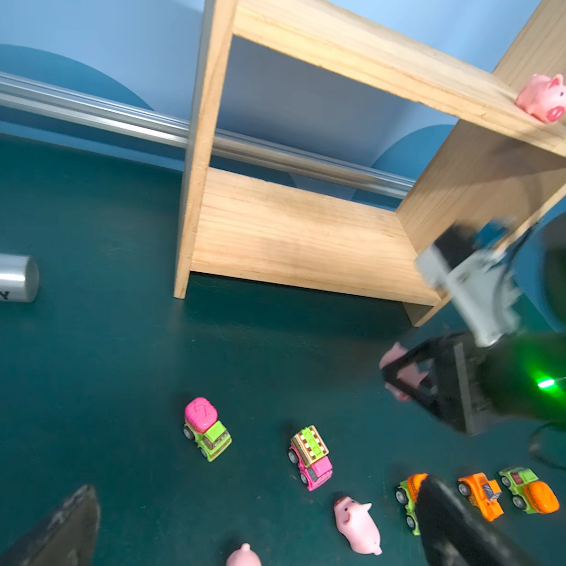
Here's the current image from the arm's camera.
What is the full left/right, up/down, forward/back move of the jaws toward the pink pig at column 543, row 99? Tell me briefly.
Answer: Approximately 27.2 cm right, 12.3 cm up and 28.2 cm forward.
